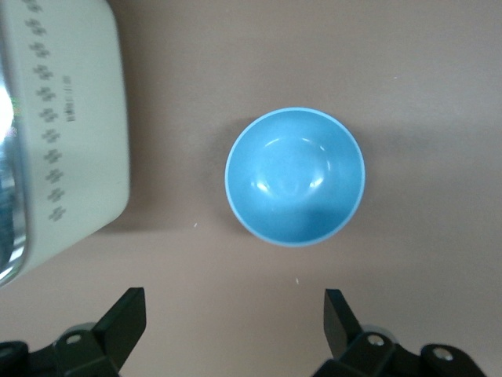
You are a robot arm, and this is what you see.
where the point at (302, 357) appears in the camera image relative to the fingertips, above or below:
below
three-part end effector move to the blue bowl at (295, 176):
right 55 millimetres, up 64 millimetres, forward 170 millimetres
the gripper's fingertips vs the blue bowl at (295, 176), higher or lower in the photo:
lower
